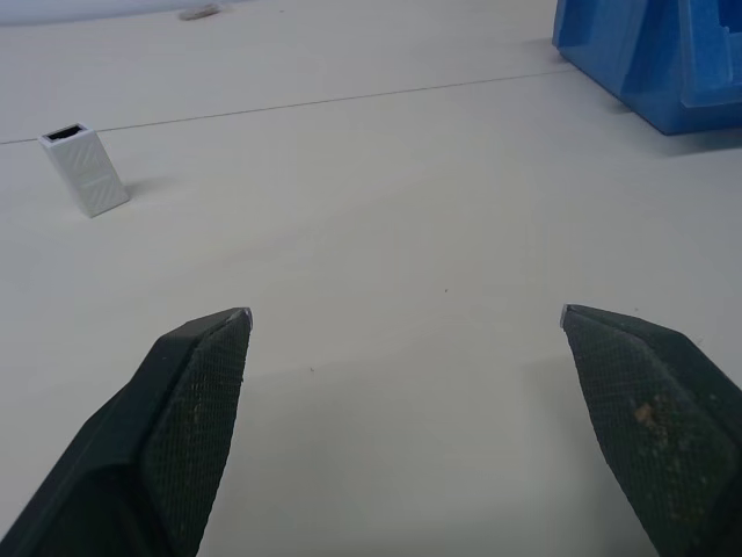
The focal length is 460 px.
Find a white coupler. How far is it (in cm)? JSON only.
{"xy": [84, 172], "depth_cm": 19.6}
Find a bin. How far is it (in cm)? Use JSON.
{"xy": [655, 58], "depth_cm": 20.7}
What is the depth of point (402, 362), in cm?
12.5
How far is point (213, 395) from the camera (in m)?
0.079
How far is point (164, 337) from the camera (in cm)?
7.7
